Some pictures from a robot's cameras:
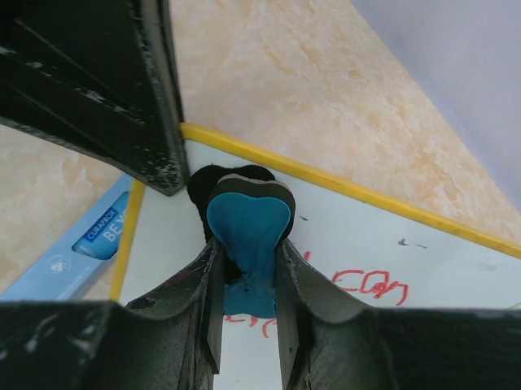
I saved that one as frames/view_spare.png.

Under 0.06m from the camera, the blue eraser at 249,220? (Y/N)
N.

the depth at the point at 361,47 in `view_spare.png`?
About 0.456m.

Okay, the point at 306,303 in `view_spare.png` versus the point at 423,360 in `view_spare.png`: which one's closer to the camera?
The point at 423,360 in `view_spare.png`.

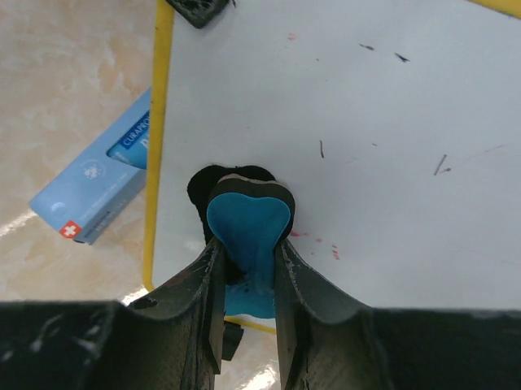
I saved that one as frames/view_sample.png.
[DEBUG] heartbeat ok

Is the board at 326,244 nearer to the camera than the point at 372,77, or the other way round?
The point at 372,77.

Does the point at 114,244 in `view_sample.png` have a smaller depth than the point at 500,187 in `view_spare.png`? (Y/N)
Y.

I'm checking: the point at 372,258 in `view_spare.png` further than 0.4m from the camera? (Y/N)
N.

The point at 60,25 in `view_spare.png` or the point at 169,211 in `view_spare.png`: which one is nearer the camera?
The point at 60,25 in `view_spare.png`.

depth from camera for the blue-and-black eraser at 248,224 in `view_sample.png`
About 0.123m.

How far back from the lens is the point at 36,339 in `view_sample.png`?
About 0.034m.

